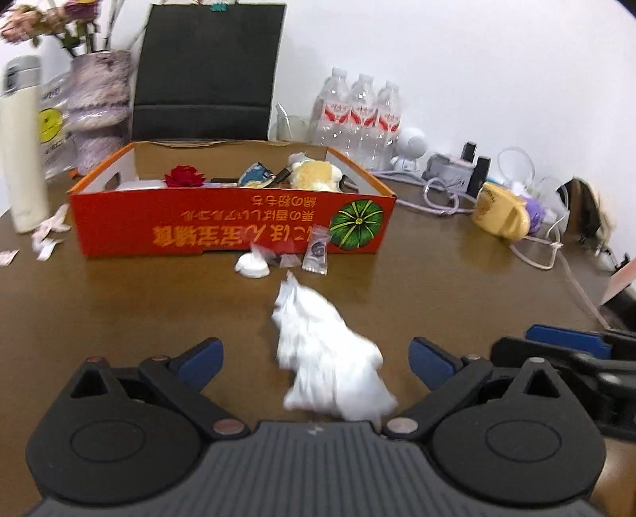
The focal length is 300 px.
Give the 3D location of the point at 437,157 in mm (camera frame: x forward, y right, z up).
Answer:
(695, 316, 287)

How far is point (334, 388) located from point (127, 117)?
56.3 centimetres

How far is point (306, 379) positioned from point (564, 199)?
3.603 ft

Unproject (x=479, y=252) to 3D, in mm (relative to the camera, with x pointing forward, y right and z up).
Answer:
(398, 244, 22)

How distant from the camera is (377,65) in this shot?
0.55 meters

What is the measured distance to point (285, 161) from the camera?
45.8 cm

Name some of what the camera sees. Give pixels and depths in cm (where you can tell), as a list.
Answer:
- clear candy wrapper [317,251]
- brown table [457,286]: 30.4 cm
- yellow soft toy [314,177]: 31.5 cm
- red cardboard box [235,223]: 26.1 cm
- crumpled white tissue [330,358]: 15.7 cm
- red flower [185,177]: 37.0 cm

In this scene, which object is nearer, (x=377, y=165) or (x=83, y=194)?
(x=83, y=194)

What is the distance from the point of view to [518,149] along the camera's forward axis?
0.75 m

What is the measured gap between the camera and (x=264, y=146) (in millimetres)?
437

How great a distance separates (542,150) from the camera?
767 millimetres

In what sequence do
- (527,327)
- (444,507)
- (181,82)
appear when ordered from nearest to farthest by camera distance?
(444,507)
(527,327)
(181,82)

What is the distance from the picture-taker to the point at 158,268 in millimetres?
245

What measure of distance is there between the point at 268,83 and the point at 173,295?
1.296 feet

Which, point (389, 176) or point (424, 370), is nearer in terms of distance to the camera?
point (424, 370)

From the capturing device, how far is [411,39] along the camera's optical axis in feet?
1.69

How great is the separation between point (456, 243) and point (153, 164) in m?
0.48

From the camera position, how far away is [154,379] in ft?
0.26
